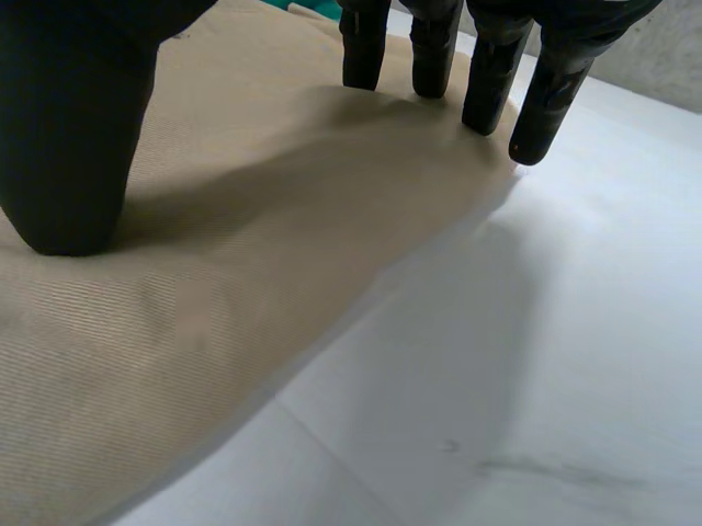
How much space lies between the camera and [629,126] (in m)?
0.350

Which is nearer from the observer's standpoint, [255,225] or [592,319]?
[255,225]

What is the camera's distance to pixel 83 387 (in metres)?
0.071

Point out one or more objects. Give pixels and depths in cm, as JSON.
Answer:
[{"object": "tan garment", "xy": [242, 219], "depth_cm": 10.9}]

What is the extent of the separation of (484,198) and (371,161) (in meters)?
0.068

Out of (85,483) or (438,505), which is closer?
(85,483)

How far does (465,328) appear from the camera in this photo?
13.4 cm

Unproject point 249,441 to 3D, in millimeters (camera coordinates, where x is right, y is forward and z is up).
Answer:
(-21, 94, -40)

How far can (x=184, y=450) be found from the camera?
7.6 centimetres

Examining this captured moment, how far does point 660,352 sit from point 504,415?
0.070 m

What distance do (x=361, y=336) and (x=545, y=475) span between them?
5.7 centimetres

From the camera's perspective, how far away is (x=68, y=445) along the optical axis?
0.215ft

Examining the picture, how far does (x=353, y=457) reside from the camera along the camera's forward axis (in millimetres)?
97

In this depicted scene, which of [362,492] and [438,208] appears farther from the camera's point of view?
[438,208]

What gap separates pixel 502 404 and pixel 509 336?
2.7 cm

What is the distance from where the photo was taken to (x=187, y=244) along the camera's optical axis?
0.326 ft

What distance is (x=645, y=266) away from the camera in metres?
0.181

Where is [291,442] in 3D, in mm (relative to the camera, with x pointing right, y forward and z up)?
(-13, 97, -41)
